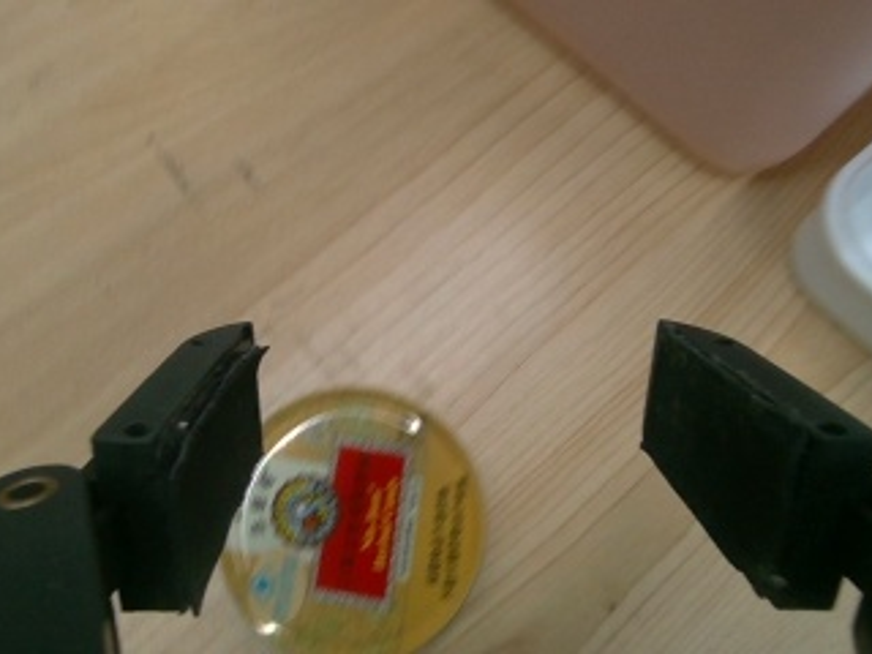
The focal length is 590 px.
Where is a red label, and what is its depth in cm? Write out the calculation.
Position in the image: (355, 570)
Endpoints: (350, 593), (375, 450)
Span in the image = √((375 - 350)² + (593 - 450)²) = 145 px
True span ≈ 3.5 cm
Distance from the camera = focal length × true span / span in the image = 590 × 3.5 / 145 = 14.2 cm
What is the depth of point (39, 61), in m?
0.233
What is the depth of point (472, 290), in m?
0.196
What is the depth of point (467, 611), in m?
0.167
